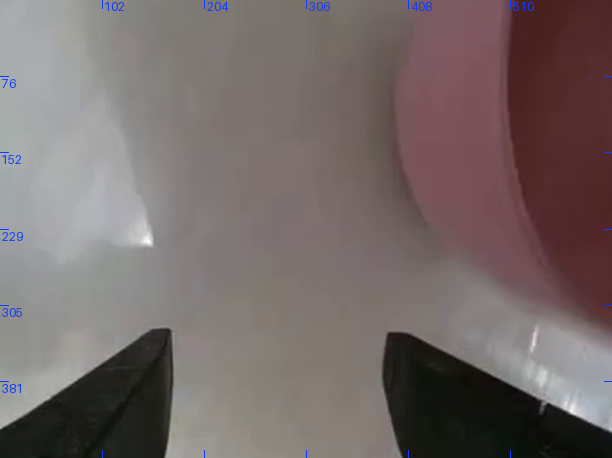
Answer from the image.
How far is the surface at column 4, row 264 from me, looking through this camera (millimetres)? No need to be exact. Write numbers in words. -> One hundred forty-eight millimetres.
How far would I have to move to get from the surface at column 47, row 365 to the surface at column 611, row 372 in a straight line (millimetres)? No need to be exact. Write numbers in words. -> Two hundred seventy-eight millimetres.
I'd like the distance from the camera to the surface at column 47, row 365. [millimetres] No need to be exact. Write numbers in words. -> One hundred fifty-six millimetres.
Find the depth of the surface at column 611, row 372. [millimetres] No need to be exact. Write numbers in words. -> Three hundred six millimetres.
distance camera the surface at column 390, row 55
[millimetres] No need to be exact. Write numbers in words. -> Two hundred nineteen millimetres.
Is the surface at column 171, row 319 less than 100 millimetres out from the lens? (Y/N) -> N.
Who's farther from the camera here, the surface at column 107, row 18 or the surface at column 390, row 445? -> The surface at column 390, row 445.
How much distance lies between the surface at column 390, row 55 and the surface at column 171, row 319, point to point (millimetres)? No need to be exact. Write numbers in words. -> One hundred twenty-seven millimetres.
